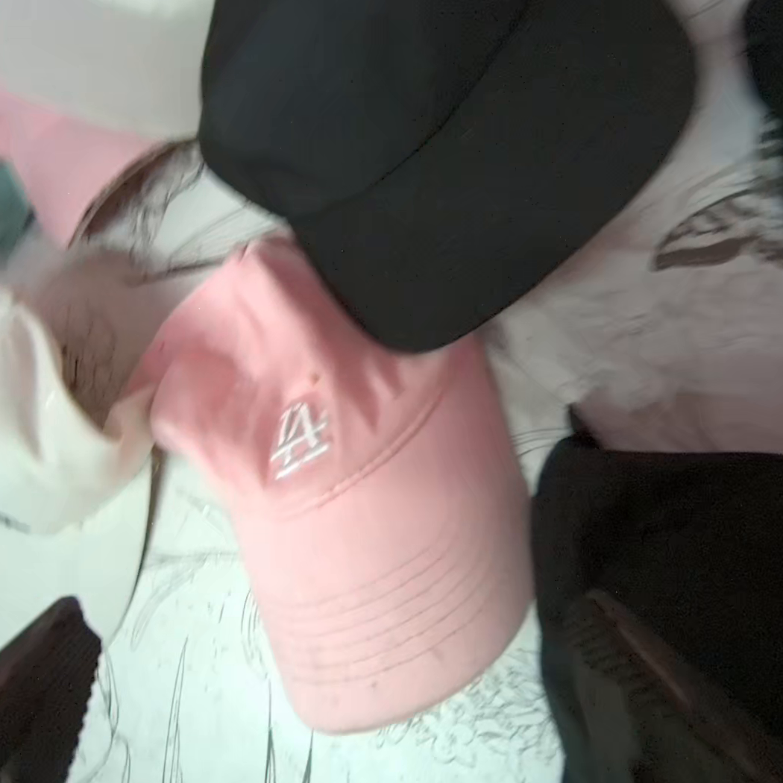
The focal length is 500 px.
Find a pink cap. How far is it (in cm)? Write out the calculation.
Position in the image: (349, 443)
Endpoints: (235, 529), (497, 395)
Size in pixels = √((497 - 235)² + (529 - 395)²) = 294 px
Physical size ≈ 12.8 cm
Depth = focal length · physical size / size in pixels = 500 · 12.8 / 294 = 21.8 cm
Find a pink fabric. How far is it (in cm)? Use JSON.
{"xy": [70, 159], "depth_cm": 34.0}
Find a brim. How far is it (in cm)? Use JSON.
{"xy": [562, 132], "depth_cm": 19.5}
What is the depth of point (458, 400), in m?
0.206
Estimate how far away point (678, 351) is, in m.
0.197
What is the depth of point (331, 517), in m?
0.202
